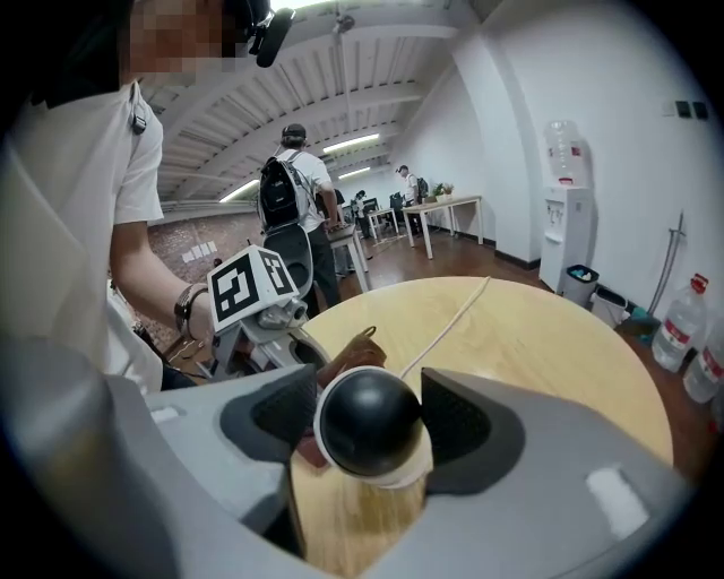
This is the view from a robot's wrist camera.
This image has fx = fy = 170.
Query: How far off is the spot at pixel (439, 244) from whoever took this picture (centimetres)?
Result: about 274.4 centimetres
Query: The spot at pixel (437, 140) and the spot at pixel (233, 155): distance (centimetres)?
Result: about 362.7 centimetres
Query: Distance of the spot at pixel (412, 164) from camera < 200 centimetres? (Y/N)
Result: N
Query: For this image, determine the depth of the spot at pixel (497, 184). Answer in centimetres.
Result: about 136.2 centimetres
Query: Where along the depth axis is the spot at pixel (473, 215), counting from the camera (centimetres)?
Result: about 227.4 centimetres
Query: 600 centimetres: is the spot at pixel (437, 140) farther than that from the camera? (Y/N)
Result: N
